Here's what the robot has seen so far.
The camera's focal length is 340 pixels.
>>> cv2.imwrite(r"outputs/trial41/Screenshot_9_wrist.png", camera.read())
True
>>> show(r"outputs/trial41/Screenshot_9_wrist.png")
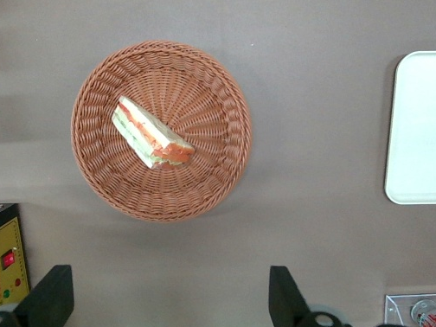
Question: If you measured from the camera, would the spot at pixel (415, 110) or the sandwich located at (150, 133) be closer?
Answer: The sandwich located at (150, 133), by the look of it.

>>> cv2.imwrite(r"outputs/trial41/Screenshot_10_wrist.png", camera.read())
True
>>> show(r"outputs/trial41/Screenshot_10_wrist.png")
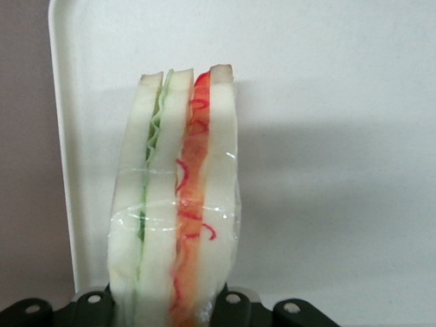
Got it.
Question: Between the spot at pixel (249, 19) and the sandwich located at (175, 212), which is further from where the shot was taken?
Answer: The spot at pixel (249, 19), I'd say.

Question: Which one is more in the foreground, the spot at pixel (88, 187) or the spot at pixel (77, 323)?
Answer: It looks like the spot at pixel (77, 323) is nearer.

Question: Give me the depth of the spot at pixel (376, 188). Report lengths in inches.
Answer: Roughly 9 inches from the viewpoint.

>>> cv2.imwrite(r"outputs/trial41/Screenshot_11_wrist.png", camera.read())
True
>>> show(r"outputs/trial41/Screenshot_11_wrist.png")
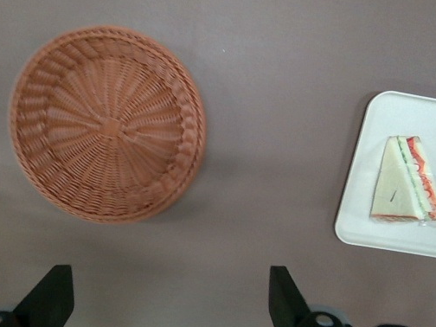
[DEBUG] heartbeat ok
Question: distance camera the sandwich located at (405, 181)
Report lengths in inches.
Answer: 20 inches from the camera.

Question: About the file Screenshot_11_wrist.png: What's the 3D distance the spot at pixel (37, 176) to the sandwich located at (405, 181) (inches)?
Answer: Best guess: 22 inches.

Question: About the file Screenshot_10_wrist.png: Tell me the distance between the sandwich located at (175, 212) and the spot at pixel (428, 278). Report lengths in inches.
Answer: ~9 inches

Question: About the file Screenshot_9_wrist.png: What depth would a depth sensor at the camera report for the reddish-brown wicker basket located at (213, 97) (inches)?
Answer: Estimated at 22 inches.

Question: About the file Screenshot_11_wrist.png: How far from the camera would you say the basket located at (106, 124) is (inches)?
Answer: About 21 inches.

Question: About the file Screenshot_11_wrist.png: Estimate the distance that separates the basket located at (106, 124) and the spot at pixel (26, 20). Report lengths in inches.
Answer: Roughly 8 inches.

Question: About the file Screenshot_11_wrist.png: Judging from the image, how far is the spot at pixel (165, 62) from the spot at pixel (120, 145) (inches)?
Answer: Somewhere around 6 inches.

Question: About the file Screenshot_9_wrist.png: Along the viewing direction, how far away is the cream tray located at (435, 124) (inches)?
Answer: Approximately 24 inches.

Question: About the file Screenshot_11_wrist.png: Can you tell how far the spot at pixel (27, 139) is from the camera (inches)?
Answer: Depth: 20 inches.

